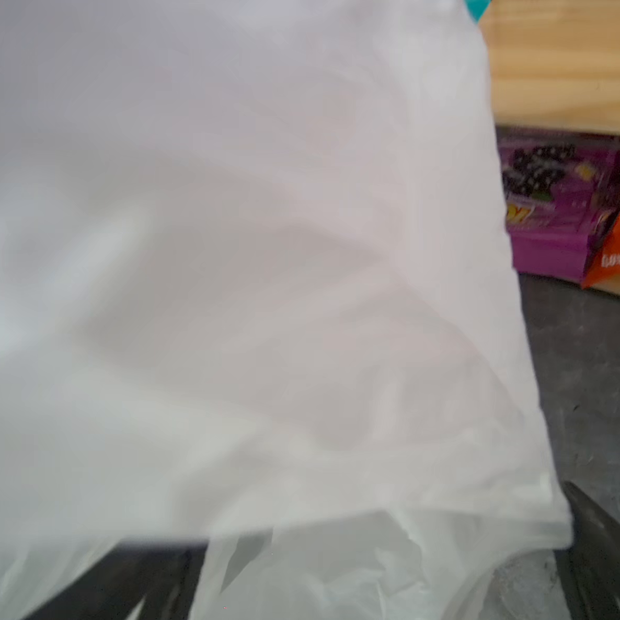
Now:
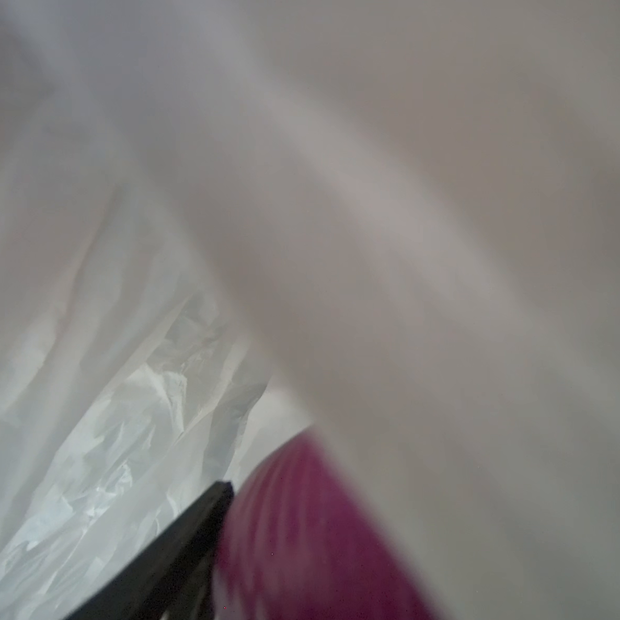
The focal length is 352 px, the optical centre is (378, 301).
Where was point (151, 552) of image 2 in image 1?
on the gripper
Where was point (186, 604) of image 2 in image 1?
on the gripper
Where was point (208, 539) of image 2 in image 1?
on the gripper
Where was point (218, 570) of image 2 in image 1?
on the gripper
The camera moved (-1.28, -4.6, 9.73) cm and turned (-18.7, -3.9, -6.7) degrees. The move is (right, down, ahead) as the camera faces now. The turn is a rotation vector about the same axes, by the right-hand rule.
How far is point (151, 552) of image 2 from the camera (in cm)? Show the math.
Match in image 1: it moves with the camera, so can't triangulate
Estimated depth ≈ 6.8 cm
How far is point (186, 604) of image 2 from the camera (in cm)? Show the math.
Match in image 1: it moves with the camera, so can't triangulate
Estimated depth ≈ 7.8 cm
